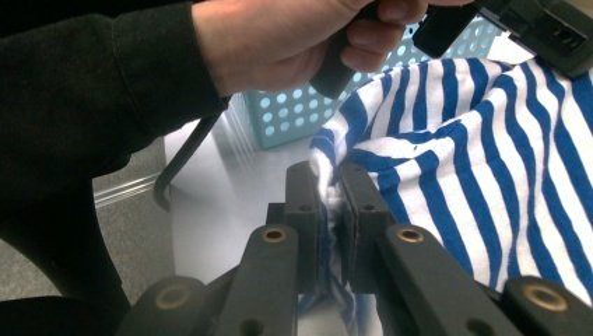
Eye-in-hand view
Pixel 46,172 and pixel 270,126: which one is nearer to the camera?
pixel 46,172
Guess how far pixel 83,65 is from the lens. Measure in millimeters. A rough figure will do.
163
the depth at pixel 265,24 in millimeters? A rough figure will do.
158
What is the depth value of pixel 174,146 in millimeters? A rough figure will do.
324
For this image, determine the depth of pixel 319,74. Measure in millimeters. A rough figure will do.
211
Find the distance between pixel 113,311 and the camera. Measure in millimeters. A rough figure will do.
304
